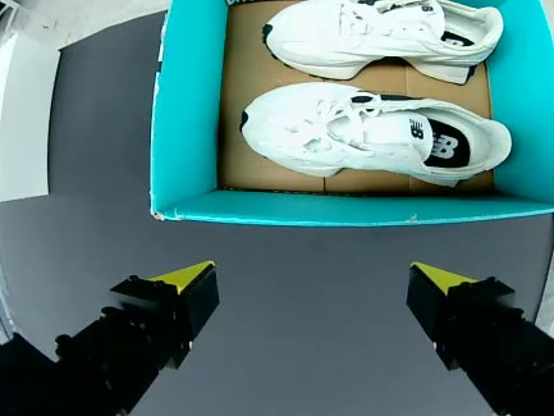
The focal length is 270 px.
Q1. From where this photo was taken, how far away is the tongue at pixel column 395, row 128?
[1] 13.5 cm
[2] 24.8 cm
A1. [2] 24.8 cm

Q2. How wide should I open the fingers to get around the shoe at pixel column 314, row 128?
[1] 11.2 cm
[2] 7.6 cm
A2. [2] 7.6 cm

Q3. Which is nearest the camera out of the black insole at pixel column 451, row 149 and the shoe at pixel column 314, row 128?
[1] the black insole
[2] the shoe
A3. [2] the shoe

